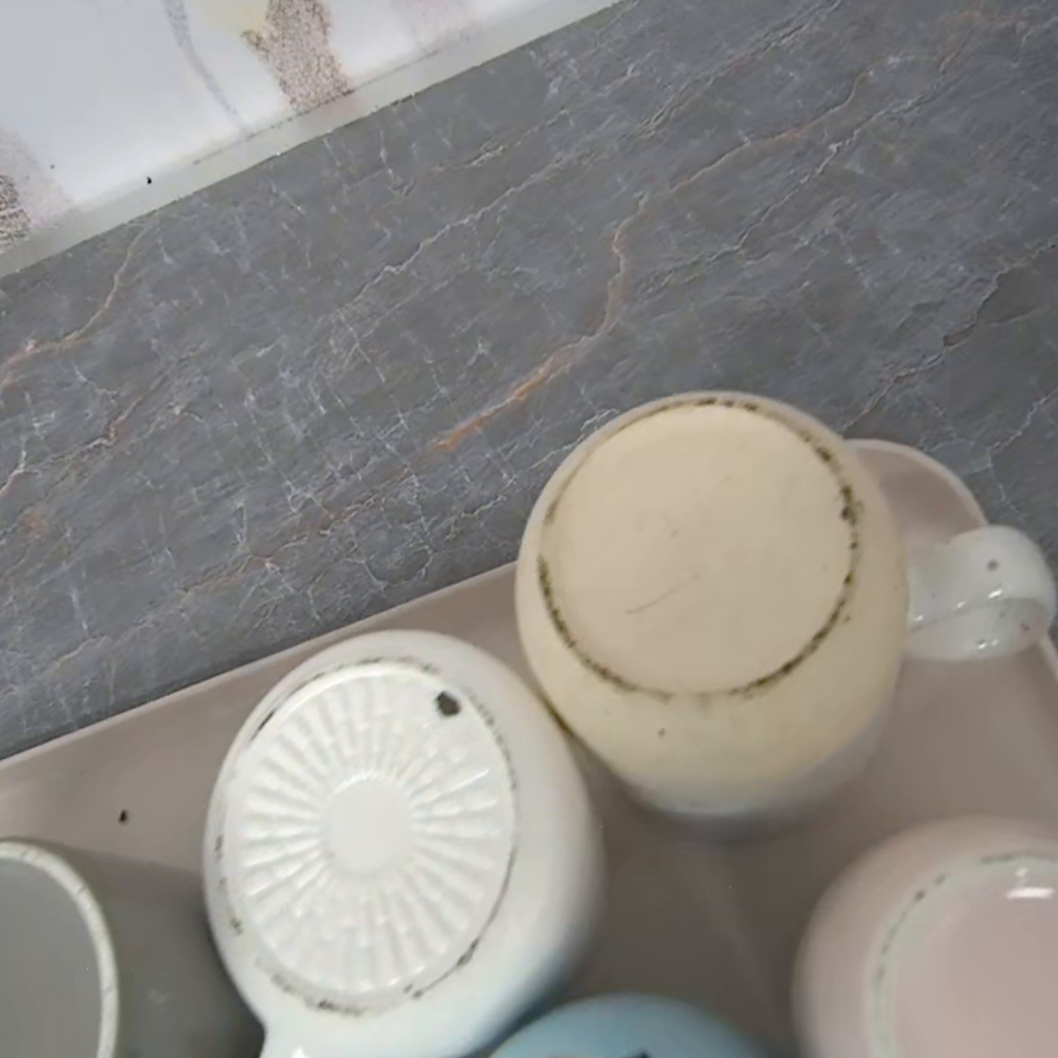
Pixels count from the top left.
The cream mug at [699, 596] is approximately 79 mm in width.
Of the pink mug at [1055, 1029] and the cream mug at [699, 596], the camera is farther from the cream mug.
